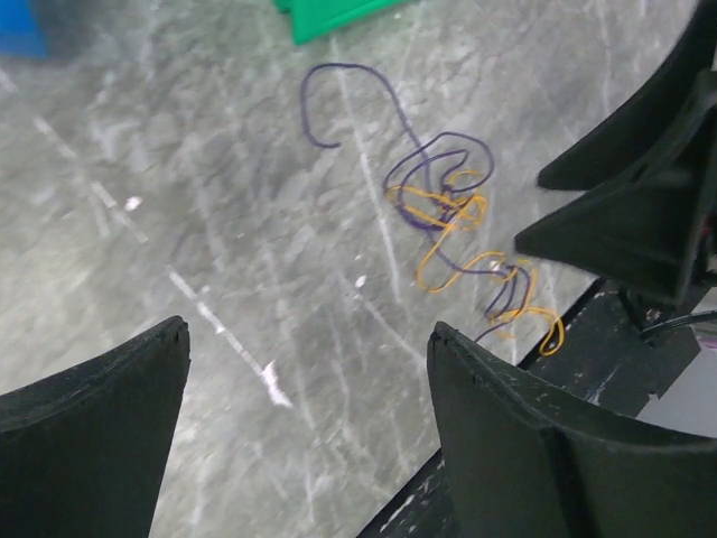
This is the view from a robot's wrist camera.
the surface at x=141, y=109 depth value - 25.2 centimeters
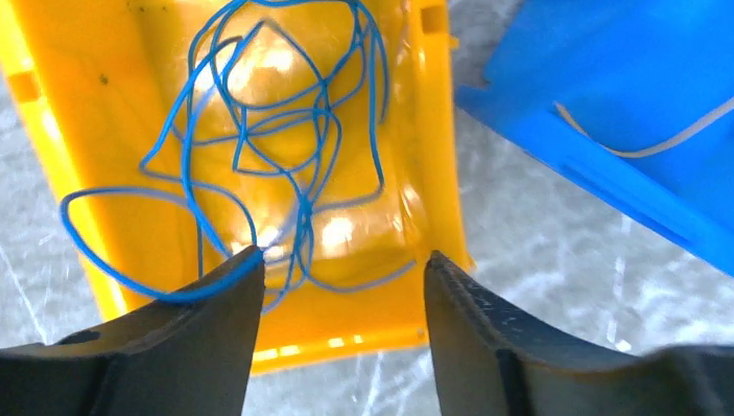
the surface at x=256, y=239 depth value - 22.0 centimeters
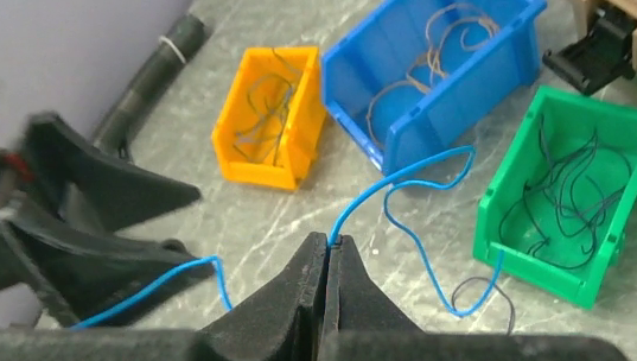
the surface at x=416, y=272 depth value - 56.8 centimeters
